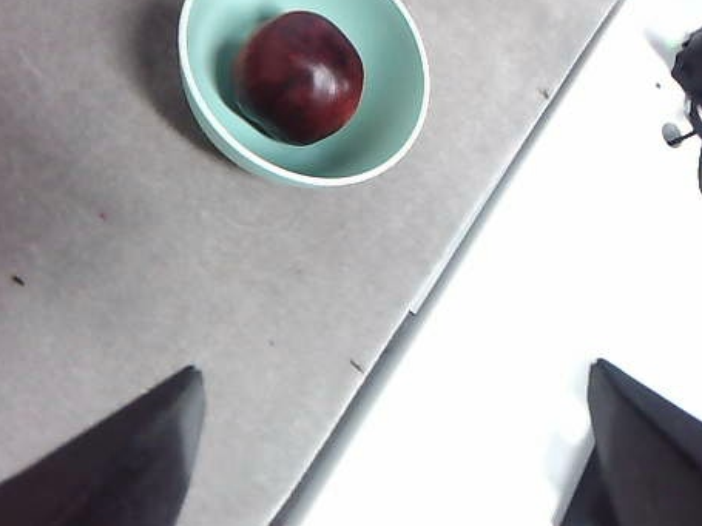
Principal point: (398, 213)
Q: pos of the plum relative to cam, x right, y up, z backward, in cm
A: (-4.5, 6.2, -31.5)
